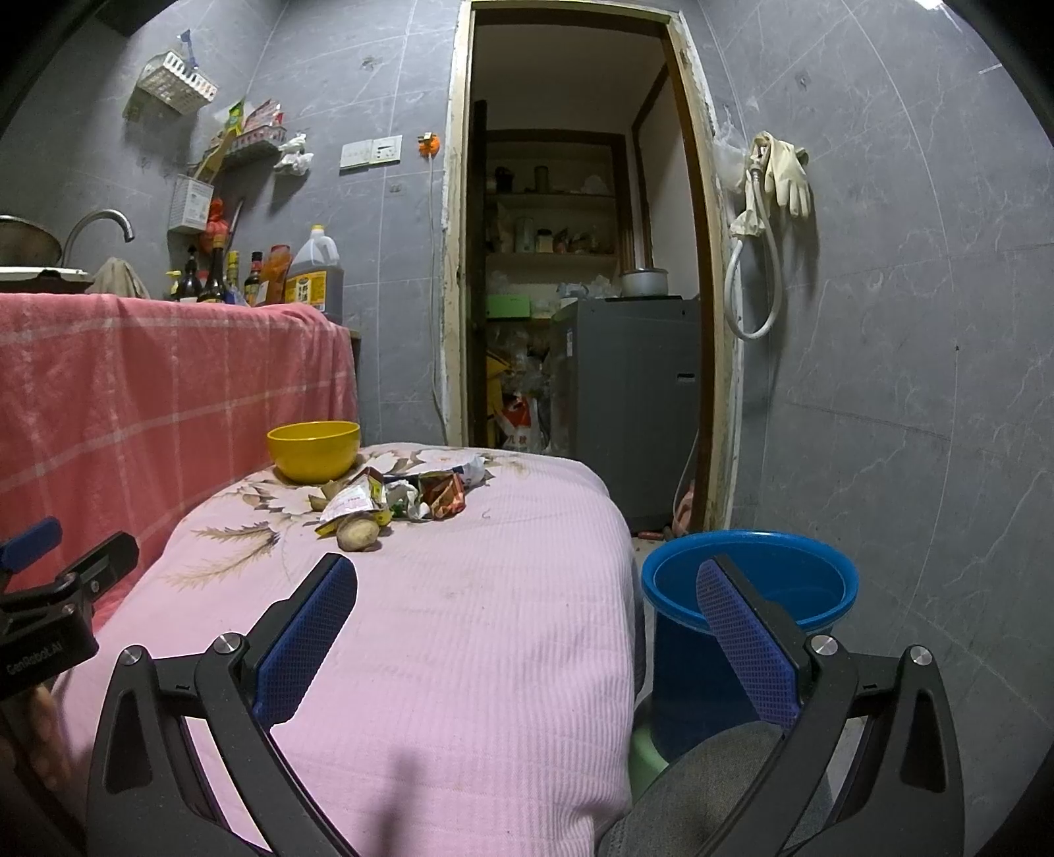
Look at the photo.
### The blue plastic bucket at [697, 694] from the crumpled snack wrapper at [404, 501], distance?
approximately 37.2 centimeters

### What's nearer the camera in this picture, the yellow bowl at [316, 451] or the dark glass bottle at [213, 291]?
the yellow bowl

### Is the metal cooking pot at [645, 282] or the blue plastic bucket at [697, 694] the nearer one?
the blue plastic bucket

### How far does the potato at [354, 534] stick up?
approximately 1.7 centimeters

